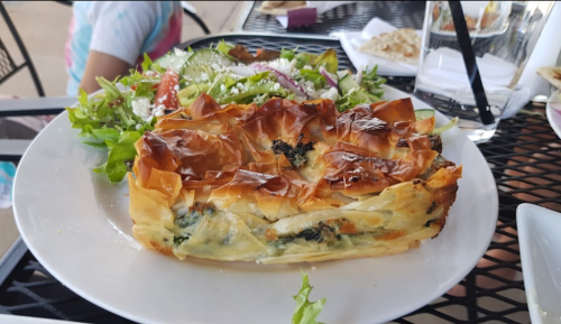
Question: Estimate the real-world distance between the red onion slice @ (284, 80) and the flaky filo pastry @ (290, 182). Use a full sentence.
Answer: The red onion slice @ (284, 80) and the flaky filo pastry @ (290, 182) are 12.6 cm apart.

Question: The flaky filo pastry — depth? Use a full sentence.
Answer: The estimated depth of the flaky filo pastry from the camera is 29.3 cm.

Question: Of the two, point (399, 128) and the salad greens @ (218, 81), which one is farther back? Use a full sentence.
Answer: As for point (399, 128) and the salad greens @ (218, 81), the farther away is the salad greens @ (218, 81).

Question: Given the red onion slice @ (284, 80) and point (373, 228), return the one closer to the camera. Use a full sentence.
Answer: Of the red onion slice @ (284, 80) and point (373, 228), the camera is closer to point (373, 228).

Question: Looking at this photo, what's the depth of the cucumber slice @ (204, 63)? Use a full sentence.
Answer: As far as I can tell, the cucumber slice @ (204, 63) is 41.7 cm from the camera.

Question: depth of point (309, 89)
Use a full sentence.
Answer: Relative to the camera, point (309, 89) sits at a depth of 41.0 cm.

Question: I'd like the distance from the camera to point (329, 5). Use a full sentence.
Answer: As far as I can tell, point (329, 5) is 59.2 cm from the camera.

